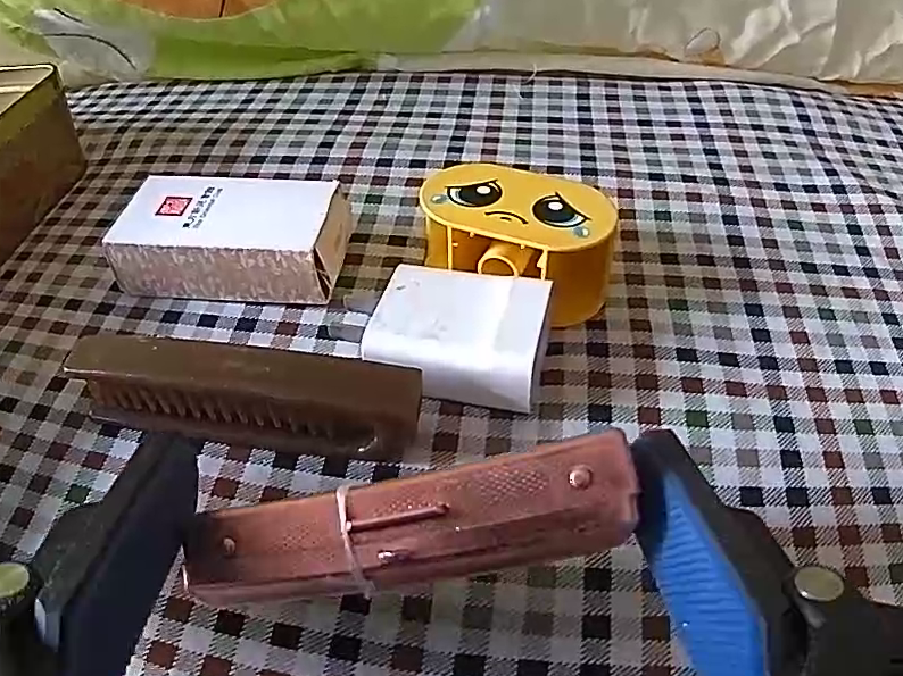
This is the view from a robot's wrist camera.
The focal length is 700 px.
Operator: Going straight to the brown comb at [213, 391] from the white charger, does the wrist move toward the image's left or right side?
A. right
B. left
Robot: B
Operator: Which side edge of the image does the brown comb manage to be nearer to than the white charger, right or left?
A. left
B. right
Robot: A
